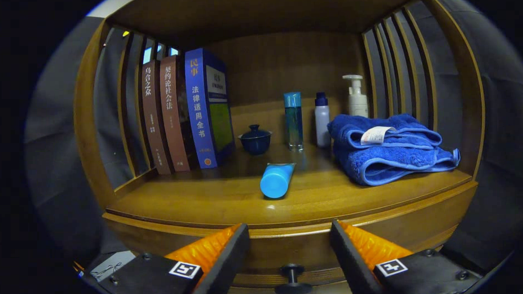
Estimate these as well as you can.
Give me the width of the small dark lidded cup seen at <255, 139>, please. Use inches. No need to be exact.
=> 3 in
